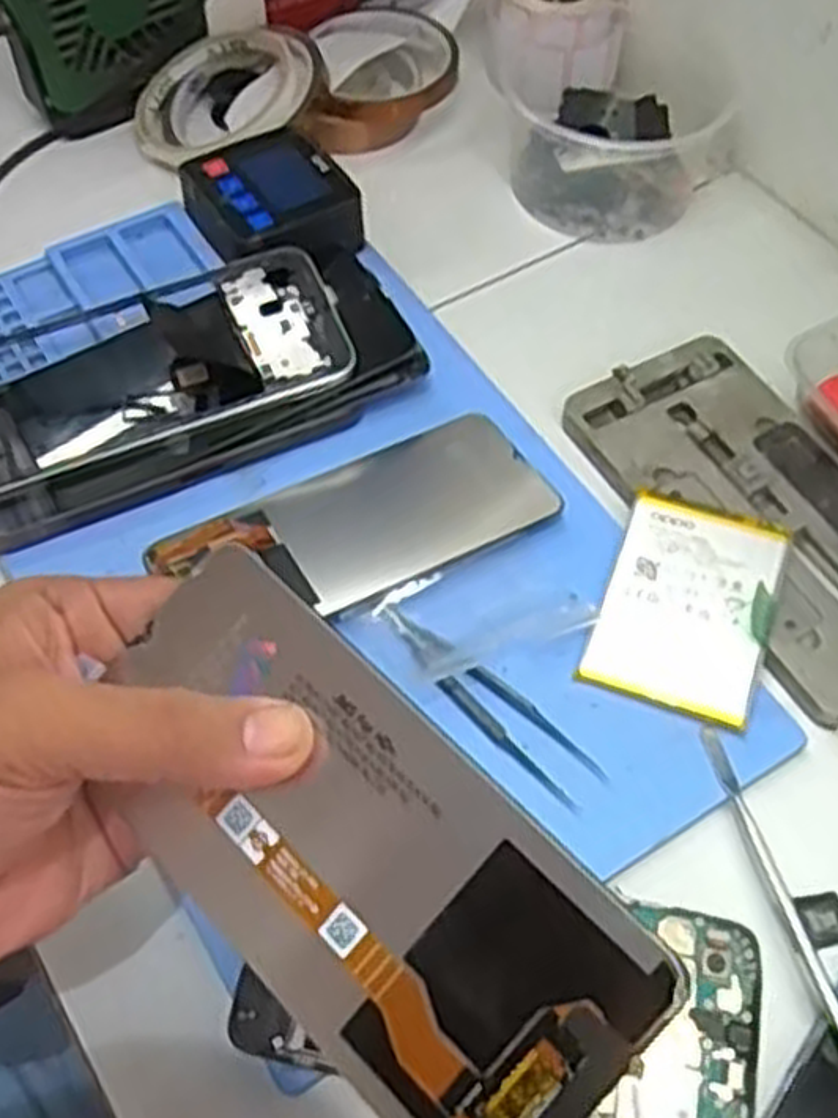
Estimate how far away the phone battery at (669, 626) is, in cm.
42.7
